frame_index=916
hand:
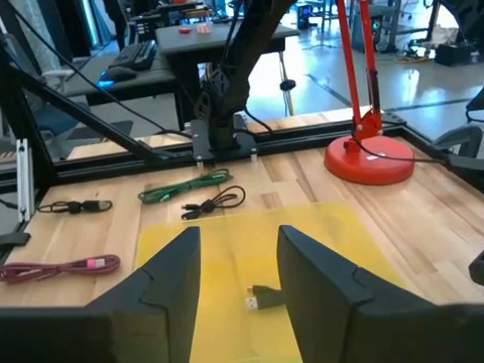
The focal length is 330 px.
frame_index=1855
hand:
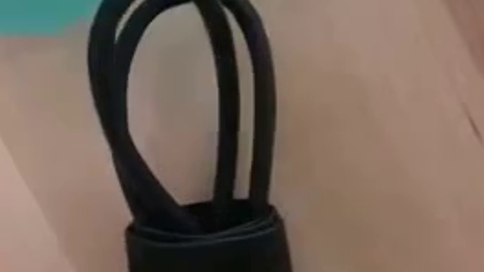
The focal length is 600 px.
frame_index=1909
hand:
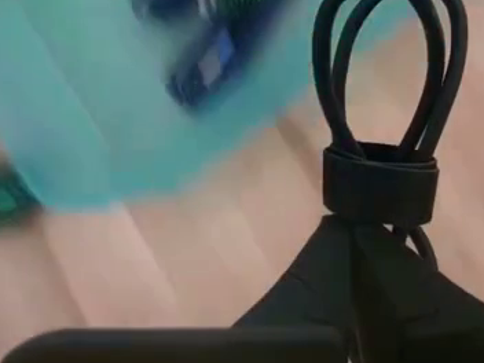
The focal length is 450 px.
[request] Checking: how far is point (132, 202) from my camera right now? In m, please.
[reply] 0.23
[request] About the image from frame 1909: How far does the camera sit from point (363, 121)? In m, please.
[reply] 0.20
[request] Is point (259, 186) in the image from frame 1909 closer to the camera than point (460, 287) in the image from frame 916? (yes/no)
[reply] Yes.
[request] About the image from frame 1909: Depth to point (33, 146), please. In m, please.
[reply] 0.25
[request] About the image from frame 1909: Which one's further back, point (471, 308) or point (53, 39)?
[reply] point (53, 39)
